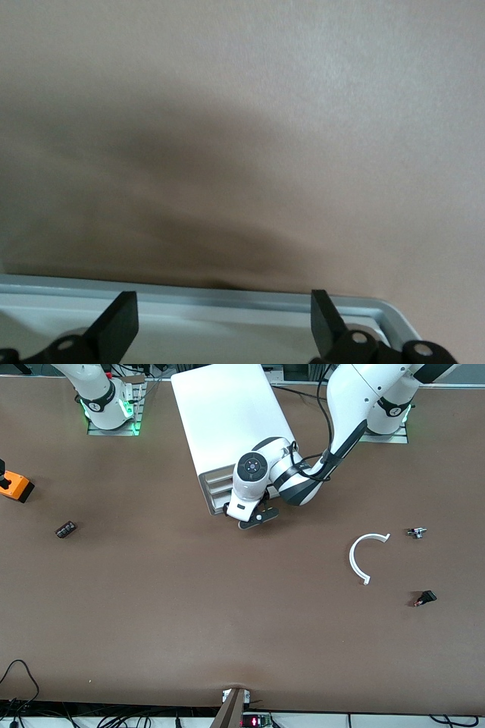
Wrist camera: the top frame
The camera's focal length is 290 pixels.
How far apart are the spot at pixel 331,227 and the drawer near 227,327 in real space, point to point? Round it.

Approx. 0.09 m.

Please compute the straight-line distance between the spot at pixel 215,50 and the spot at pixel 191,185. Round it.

Approx. 0.08 m.

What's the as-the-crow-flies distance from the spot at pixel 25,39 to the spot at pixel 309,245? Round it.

Approx. 0.20 m.

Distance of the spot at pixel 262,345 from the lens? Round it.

Approx. 0.18 m.

